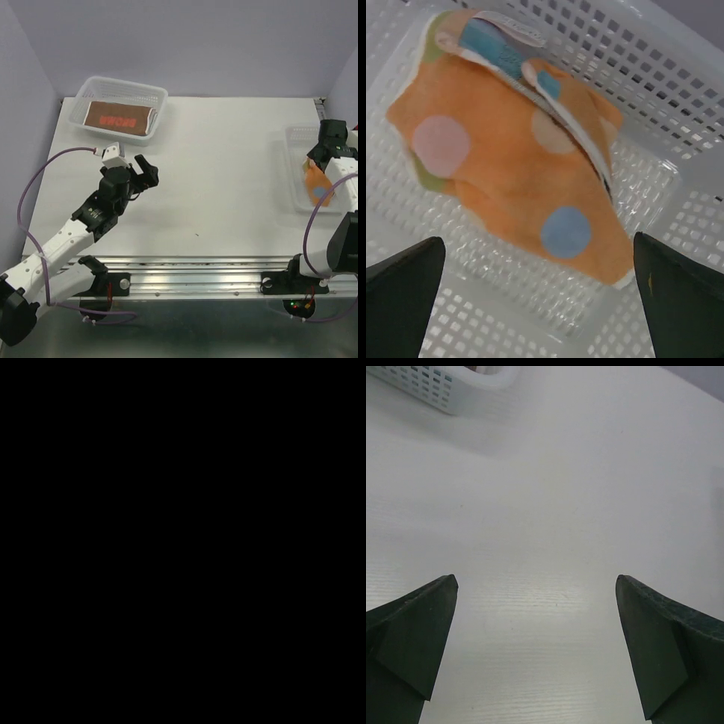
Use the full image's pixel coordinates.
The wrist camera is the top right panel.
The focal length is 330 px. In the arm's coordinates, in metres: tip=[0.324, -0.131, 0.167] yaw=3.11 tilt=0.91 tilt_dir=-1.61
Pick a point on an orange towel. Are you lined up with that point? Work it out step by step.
Orange towel: pixel (515, 174)
Spot straight below the gripper: (542, 231)
Error right in the image: about -0.019 m
Error up in the image: about 0.044 m
Image right, in the arm's axes = (cos(yaw), sin(yaw)) = (cos(3.11), sin(3.11)) = (-1.000, 0.032)
Image up, in the arm's axes = (-sin(yaw), cos(yaw)) = (-0.032, -1.000)
Move = error right * image right + error up * image up = -0.019 * (-1.000, 0.032) + 0.044 * (-0.032, -1.000) = (0.018, -0.045) m
New position = tip + move = (0.324, -0.131) + (0.018, -0.045) = (0.342, -0.176) m
Distance to move = sqrt(0.018^2 + (-0.045)^2) = 0.048 m
Lined up (within 0.02 m)? 0.048 >= 0.02, so no
